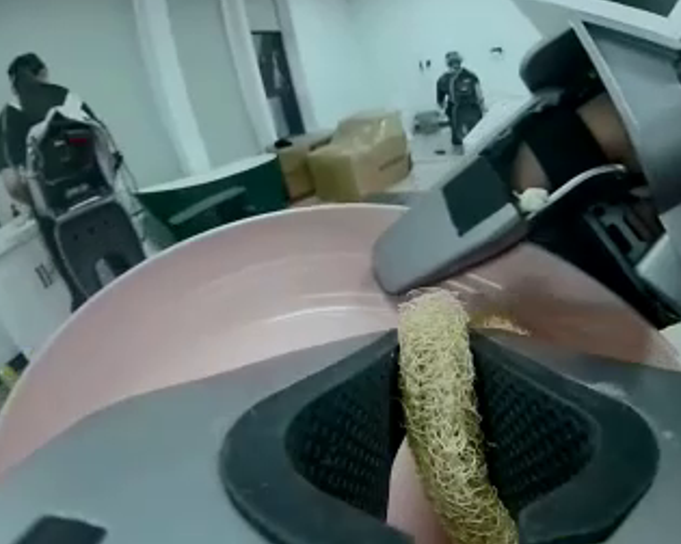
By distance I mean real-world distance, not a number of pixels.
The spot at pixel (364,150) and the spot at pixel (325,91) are 2.0 m apart.
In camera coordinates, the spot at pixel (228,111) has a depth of 3.1 m.
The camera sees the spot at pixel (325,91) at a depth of 4.0 m.
